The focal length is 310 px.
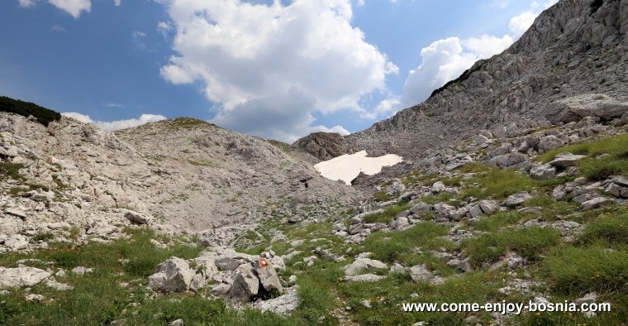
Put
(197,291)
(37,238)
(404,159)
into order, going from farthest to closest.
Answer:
(404,159) > (37,238) > (197,291)

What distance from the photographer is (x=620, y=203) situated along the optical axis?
11875 mm

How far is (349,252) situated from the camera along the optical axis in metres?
16.1

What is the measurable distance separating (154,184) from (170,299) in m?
29.9

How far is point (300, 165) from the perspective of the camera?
192 ft

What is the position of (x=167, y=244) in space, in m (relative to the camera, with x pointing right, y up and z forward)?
(-8.85, -4.91, 18.50)

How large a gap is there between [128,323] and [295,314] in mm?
4395

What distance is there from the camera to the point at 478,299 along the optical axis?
8.48 metres

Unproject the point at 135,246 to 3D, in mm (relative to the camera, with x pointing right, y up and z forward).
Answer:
(-8823, -4156, 15195)

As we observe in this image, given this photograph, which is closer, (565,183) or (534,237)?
(534,237)

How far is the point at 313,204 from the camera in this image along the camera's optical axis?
3409 cm

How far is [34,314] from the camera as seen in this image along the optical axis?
764 centimetres

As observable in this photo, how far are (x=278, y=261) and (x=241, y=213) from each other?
20038 millimetres

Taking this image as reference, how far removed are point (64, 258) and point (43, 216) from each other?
19.2ft

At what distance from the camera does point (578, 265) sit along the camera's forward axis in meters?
8.23

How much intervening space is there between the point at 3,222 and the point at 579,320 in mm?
21302

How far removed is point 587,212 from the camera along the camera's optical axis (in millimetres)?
12000

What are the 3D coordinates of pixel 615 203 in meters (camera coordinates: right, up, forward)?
(11.70, -1.59, 11.91)

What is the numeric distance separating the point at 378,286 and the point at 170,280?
7384 mm

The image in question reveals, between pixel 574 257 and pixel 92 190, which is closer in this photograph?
pixel 574 257

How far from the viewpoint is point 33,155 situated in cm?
2233

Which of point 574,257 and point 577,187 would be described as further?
point 577,187

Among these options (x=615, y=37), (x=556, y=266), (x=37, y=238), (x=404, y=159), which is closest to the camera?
(x=556, y=266)
